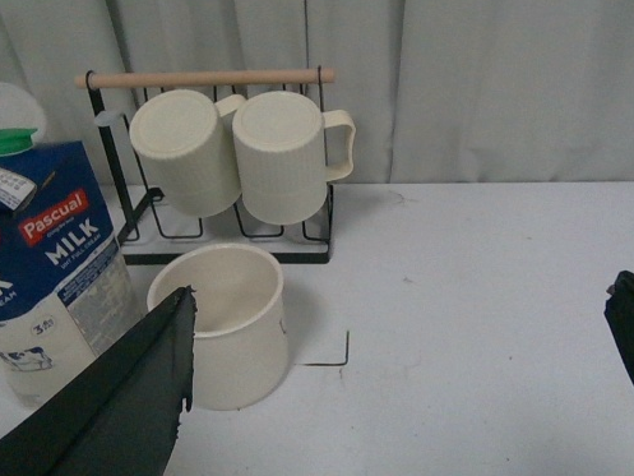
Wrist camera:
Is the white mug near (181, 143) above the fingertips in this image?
yes
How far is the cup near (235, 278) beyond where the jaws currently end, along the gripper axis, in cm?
23.4 cm
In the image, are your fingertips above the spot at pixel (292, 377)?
yes
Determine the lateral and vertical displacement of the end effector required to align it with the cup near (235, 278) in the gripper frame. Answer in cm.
9.2 cm left, 20.4 cm down
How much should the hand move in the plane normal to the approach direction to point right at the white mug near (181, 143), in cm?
13.8 cm left, 11.4 cm down
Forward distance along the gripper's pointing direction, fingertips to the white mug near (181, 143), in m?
0.294 m
